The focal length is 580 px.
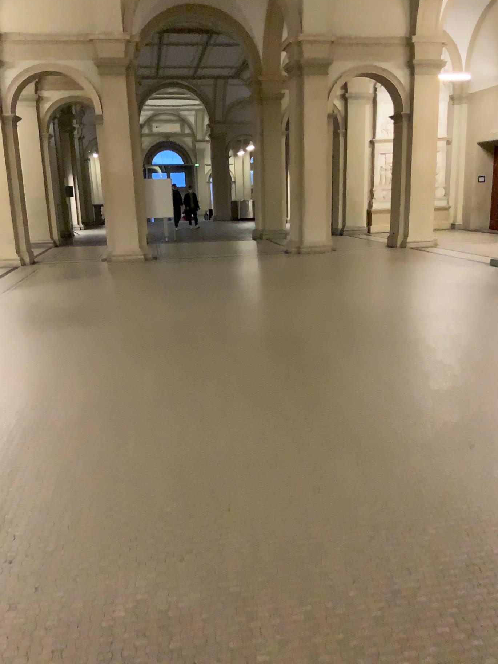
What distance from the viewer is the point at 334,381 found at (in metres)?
4.59

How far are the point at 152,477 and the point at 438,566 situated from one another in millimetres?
1503

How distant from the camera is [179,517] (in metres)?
2.72

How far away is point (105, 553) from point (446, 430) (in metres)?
2.19

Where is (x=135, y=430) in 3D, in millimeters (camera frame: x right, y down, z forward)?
(-729, 635, 3733)

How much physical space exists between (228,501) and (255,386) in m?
1.75

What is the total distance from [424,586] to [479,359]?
3155 millimetres

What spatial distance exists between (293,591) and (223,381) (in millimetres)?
2587

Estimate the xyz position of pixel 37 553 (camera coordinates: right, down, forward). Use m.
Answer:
(-0.90, 0.94, 2.48)

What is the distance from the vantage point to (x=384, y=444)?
11.3ft

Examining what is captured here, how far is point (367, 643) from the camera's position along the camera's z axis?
6.36ft

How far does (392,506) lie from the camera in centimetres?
276

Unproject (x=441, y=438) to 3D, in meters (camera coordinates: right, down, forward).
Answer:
(1.15, 0.64, 3.49)

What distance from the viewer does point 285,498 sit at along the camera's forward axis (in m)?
2.86

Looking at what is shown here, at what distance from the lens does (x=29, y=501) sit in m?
2.90

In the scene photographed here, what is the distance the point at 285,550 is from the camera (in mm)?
2445

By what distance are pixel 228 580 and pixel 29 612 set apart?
2.43ft

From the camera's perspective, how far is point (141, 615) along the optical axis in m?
2.09
